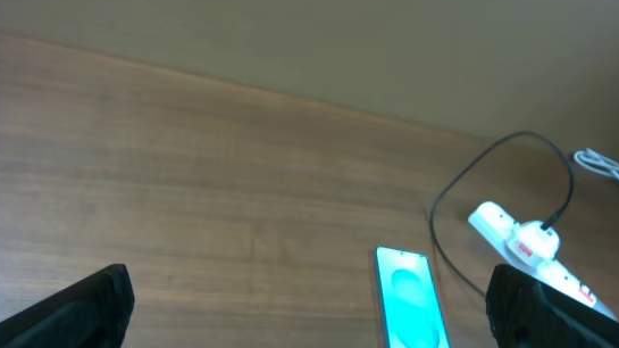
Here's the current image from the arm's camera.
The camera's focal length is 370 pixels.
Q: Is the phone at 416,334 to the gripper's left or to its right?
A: right
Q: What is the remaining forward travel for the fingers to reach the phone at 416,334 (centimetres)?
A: about 18.2 centimetres
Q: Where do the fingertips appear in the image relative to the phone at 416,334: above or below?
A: above
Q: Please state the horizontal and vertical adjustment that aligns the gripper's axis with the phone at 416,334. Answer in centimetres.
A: right by 10.4 centimetres, then down by 25.6 centimetres
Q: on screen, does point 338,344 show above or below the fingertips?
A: below
